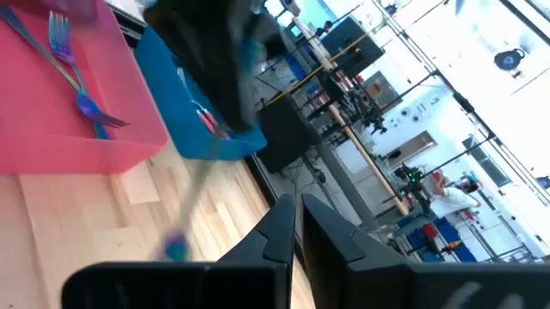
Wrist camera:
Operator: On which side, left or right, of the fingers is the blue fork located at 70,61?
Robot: Left
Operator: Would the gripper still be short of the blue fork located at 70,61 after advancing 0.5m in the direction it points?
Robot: No
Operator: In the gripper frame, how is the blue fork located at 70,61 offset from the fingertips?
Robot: Left 0.270m, then up 0.045m, then forward 0.277m
